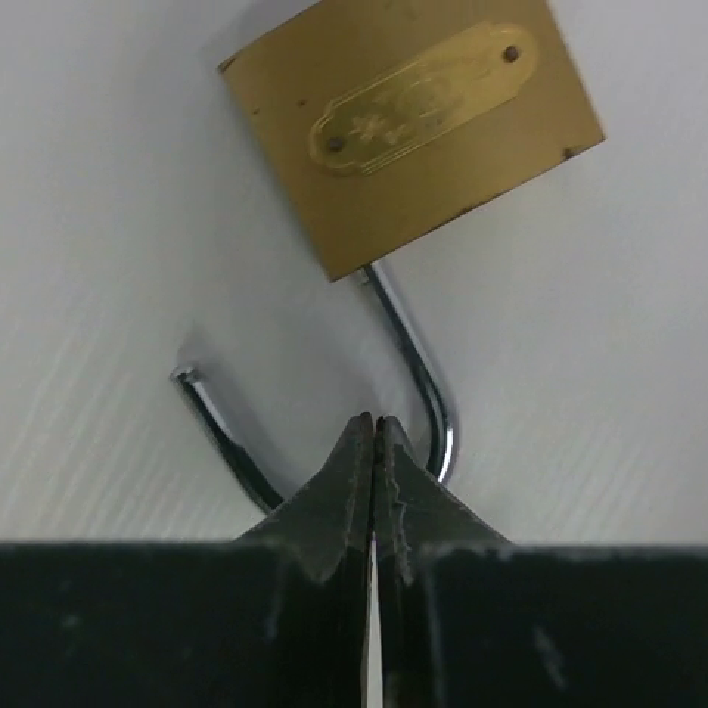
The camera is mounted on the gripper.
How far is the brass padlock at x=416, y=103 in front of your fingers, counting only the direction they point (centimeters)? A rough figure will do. 4 centimeters.
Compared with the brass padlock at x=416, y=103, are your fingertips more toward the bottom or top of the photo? Bottom.
